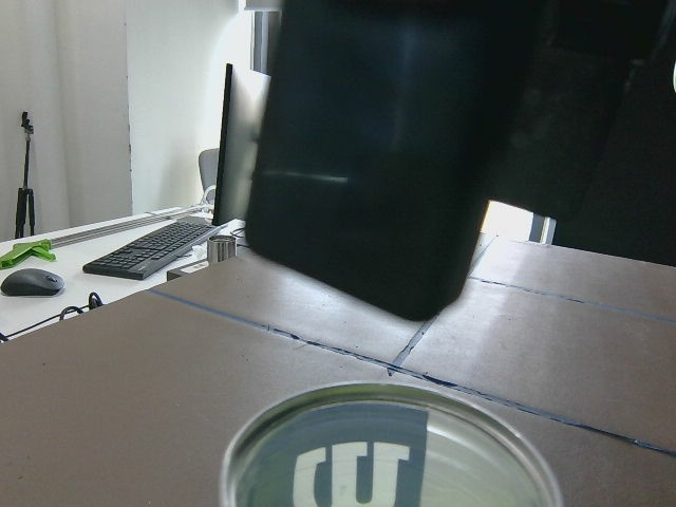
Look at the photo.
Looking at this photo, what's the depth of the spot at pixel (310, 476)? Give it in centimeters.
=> 40.2 cm
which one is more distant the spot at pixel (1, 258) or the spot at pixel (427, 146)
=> The spot at pixel (1, 258)
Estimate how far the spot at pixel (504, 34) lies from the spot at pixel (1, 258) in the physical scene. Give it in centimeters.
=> 122.3 cm
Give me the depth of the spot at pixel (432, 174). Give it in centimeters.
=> 13.1 cm
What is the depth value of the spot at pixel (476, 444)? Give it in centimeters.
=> 45.8 cm
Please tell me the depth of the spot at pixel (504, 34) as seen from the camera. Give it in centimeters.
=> 12.1 cm
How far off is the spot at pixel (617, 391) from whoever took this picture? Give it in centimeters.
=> 57.1 cm
